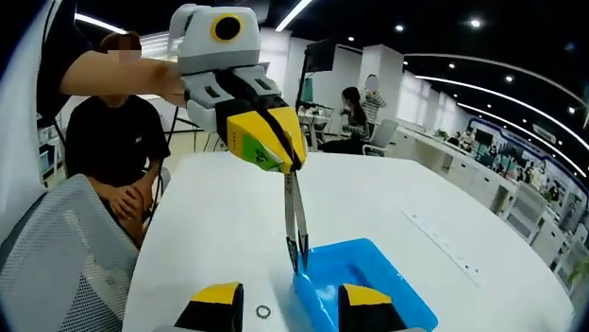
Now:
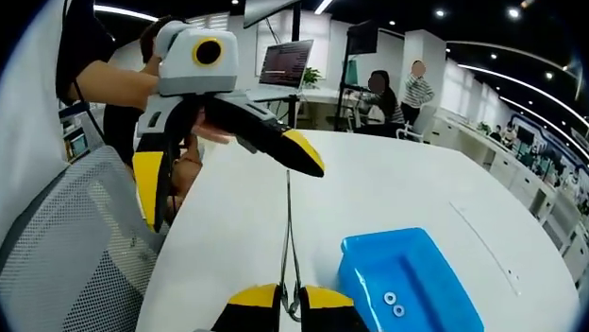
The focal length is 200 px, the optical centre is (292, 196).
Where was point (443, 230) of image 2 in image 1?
[393, 237]
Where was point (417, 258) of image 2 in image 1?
[366, 264]
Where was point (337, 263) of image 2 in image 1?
[291, 274]
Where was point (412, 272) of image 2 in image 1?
[362, 277]
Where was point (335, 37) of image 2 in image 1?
[293, 54]
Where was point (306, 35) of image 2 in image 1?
[265, 53]
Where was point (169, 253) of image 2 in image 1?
[142, 273]
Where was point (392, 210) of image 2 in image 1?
[342, 223]
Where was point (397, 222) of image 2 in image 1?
[347, 234]
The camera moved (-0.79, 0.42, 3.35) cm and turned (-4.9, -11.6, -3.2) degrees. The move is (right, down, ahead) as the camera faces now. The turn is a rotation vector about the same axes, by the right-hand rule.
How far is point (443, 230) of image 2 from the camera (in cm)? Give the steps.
Match in image 1: (393, 237)
Lens distortion: too large to triangulate
Depth ≈ 29.2 cm
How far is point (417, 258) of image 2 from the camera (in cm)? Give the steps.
Match in image 1: (366, 264)
Lens distortion: too large to triangulate
Depth ≈ 21.5 cm
